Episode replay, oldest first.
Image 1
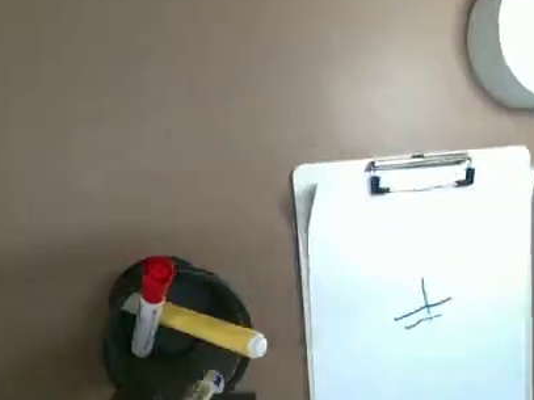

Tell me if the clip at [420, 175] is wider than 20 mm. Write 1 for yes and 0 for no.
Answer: 1
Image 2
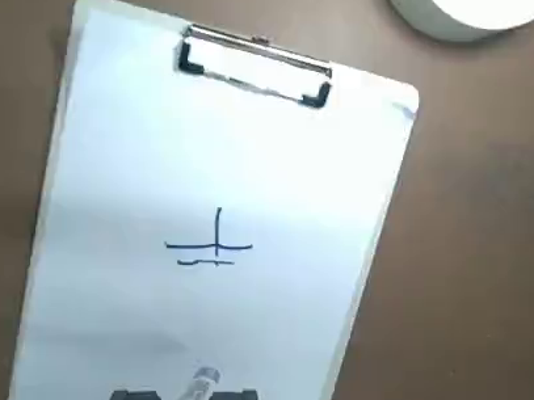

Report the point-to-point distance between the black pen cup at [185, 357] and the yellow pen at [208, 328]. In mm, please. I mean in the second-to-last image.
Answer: Estimated: 91 mm.
